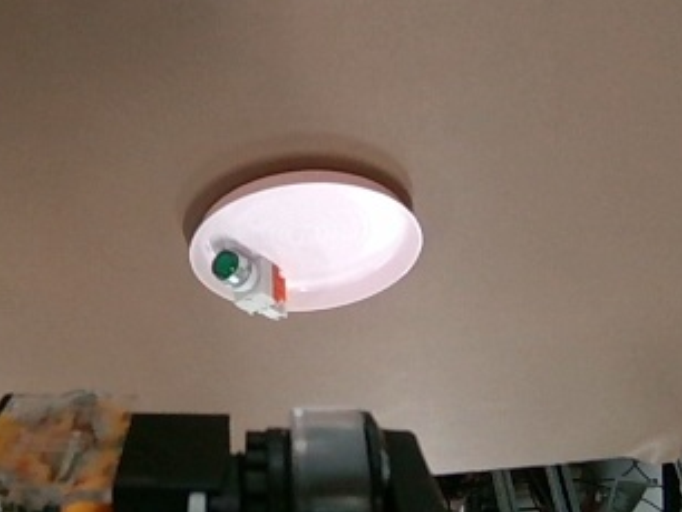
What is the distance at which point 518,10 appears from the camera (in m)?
0.517

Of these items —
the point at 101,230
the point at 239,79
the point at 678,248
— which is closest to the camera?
the point at 239,79

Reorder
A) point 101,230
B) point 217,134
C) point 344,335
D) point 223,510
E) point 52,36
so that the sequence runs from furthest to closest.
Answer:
point 344,335
point 101,230
point 217,134
point 52,36
point 223,510

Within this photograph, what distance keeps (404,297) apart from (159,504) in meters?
0.675

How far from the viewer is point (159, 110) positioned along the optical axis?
1.818 feet

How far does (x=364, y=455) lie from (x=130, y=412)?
0.136ft

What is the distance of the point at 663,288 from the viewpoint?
0.827 metres

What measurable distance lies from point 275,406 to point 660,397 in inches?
17.29

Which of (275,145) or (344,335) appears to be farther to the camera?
(344,335)

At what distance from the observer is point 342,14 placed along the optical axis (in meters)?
0.503

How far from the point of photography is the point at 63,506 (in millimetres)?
125

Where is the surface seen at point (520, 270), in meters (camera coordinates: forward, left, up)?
(0.775, -0.152, -0.010)

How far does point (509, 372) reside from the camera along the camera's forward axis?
3.130 feet

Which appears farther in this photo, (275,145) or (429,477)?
(275,145)

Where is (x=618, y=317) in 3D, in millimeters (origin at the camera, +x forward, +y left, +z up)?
(870, -261, -56)

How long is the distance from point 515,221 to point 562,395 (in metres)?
0.373

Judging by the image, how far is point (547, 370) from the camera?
0.957 meters

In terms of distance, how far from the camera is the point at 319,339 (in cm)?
85.1

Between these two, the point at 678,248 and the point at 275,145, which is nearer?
the point at 275,145

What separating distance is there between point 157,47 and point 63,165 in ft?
0.445

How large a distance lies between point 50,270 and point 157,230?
4.23 inches

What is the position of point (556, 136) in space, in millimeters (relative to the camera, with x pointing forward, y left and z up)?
(625, -150, 85)

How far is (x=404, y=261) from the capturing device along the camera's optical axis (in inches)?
27.93
